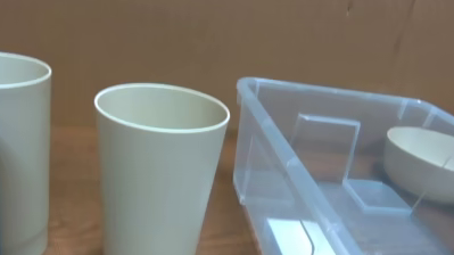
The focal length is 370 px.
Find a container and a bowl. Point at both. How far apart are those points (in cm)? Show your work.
Container: at (419, 254), depth ~ 42.2 cm
Bowl: at (439, 167), depth ~ 43.6 cm
Difference in the image plane ~ 10.5 cm
Depth difference = 43.6 - 42.2 = 1.4 cm
Distance = sqrt(difference in the image plane**2 + depth difference**2) = sqrt(10.5**2 + 1.4**2) = 10.6 cm
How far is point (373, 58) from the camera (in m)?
0.589
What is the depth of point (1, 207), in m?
0.285
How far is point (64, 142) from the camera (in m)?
0.546
